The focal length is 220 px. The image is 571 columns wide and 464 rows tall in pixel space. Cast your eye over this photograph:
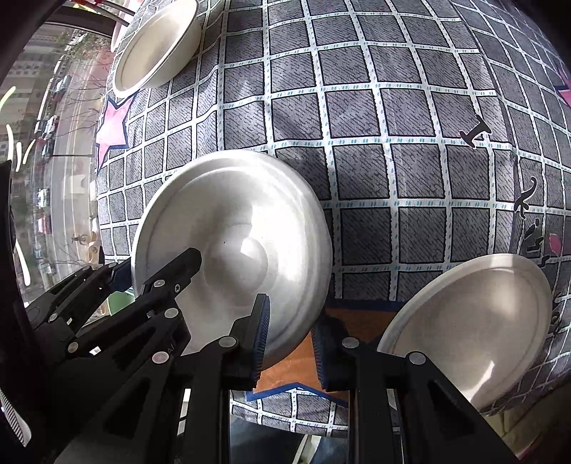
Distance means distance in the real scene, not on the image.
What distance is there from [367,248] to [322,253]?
66mm

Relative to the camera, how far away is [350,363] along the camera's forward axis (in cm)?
6.9

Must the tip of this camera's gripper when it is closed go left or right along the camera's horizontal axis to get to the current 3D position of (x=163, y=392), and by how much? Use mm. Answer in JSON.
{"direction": "left", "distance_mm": 39}

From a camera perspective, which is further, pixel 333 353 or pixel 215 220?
pixel 215 220

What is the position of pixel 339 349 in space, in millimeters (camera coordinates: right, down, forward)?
(21, 43, 76)

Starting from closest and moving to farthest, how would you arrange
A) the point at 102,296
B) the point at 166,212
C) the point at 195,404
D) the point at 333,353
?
1. the point at 195,404
2. the point at 333,353
3. the point at 102,296
4. the point at 166,212

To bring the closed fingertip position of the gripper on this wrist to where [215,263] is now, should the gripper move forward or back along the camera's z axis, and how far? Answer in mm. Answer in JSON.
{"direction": "forward", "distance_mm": 36}

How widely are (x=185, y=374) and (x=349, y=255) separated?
13.5 centimetres

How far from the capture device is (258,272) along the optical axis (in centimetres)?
15.4

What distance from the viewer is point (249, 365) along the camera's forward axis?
0.214 feet

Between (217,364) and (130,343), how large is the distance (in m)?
0.060

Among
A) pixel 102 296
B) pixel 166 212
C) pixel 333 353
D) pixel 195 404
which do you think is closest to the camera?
pixel 195 404

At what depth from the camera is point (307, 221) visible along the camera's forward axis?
10.6 centimetres

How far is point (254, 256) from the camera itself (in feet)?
0.510

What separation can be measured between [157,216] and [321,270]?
0.399ft

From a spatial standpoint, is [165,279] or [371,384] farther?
[165,279]

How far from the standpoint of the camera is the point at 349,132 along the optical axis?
141mm

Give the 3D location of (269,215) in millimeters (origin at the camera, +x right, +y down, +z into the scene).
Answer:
(-11, -17, 149)

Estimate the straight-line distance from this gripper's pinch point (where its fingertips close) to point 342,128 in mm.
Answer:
125

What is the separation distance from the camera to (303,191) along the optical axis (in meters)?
0.109

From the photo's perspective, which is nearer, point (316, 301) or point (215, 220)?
point (316, 301)

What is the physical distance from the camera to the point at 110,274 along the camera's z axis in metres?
0.106

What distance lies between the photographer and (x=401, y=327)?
0.340ft

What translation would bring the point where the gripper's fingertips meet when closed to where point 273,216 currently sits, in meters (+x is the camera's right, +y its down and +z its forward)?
(-0.010, -0.052, 0.019)

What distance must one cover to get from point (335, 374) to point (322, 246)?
0.195ft

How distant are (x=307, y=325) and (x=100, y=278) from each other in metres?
0.130

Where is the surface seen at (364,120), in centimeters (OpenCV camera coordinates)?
(5.7, -8.7, 13.5)
